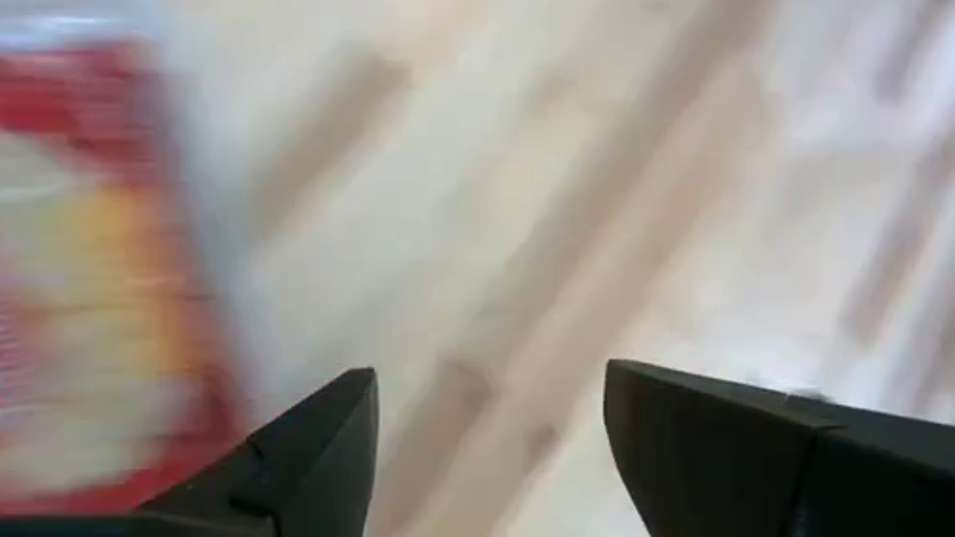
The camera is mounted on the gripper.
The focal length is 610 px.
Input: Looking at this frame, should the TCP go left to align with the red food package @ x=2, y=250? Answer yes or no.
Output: yes
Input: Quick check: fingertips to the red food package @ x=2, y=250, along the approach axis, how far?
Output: ~144 mm
